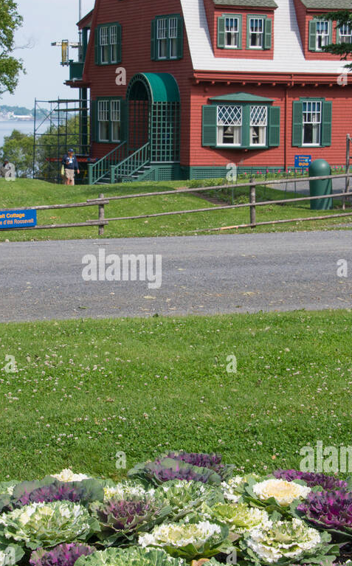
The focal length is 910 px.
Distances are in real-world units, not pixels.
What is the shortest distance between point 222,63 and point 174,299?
2752 cm

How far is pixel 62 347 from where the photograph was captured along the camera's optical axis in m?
10.4

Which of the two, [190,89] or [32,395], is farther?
[190,89]

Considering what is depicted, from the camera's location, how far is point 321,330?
36.3 ft

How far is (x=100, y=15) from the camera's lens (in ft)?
149

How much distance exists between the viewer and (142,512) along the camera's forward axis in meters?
4.18

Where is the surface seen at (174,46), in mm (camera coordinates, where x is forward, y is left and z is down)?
(39776, 78, -10266)

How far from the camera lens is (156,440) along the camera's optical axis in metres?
7.87

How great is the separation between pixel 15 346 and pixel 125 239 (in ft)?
39.4

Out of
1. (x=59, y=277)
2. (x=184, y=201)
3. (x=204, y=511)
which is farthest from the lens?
(x=184, y=201)

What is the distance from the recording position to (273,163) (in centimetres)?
4134

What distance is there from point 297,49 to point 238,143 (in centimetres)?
532

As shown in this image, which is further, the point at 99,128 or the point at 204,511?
the point at 99,128

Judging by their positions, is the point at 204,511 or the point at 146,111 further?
the point at 146,111

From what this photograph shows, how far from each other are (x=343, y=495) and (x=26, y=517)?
59.9 inches

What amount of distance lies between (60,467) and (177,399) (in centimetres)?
172

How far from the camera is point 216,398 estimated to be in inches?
345

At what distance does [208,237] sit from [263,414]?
1409 cm

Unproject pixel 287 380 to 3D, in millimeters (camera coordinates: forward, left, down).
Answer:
(9323, -1134, 995)

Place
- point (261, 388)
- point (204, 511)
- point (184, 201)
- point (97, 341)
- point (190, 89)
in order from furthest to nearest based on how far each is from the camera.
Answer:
point (190, 89) → point (184, 201) → point (97, 341) → point (261, 388) → point (204, 511)

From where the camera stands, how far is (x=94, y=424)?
813cm

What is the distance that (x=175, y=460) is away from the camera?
201 inches

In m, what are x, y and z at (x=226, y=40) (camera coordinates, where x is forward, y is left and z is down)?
(39.85, -2.16, -10.50)
